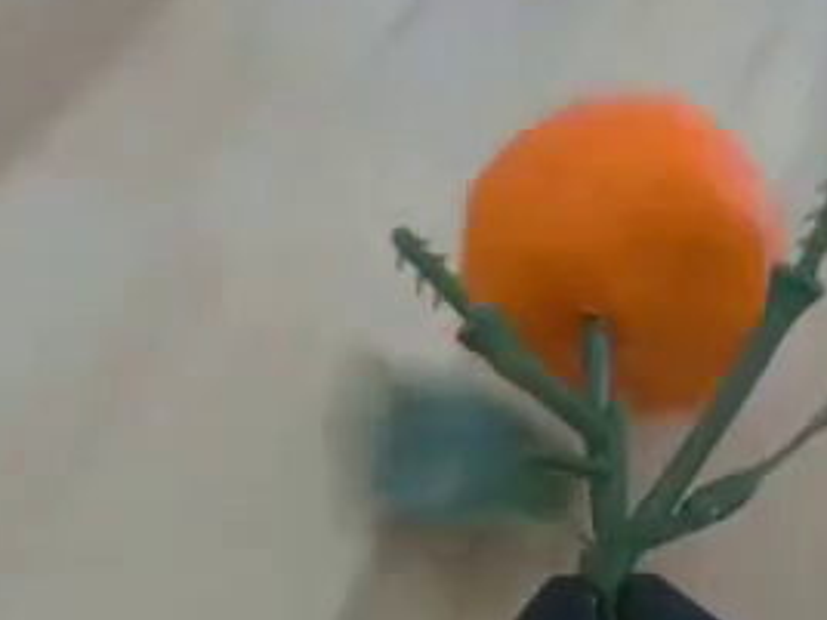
### For my lab report, what is the width of the small orange ball at pixel [624, 226], in cm?
That'd be about 4.0 centimeters.

### What's the distance from my viewpoint to the small orange ball at pixel [624, 226], in cm?
12.4 centimeters.

